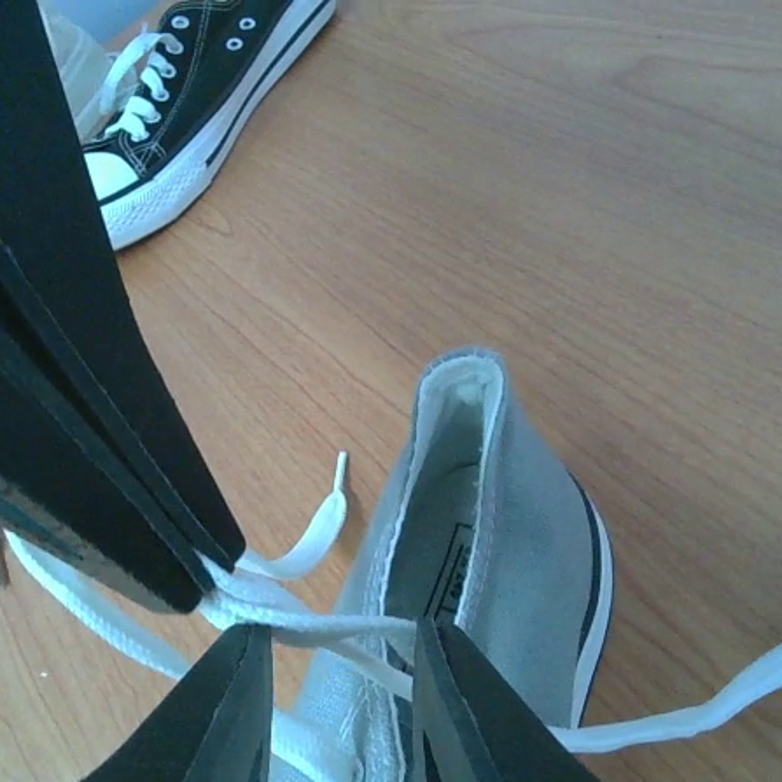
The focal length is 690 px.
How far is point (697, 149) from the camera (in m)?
0.27
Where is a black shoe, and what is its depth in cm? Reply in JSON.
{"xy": [195, 88], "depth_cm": 37.8}
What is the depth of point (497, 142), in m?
0.31
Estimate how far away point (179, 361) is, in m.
0.31
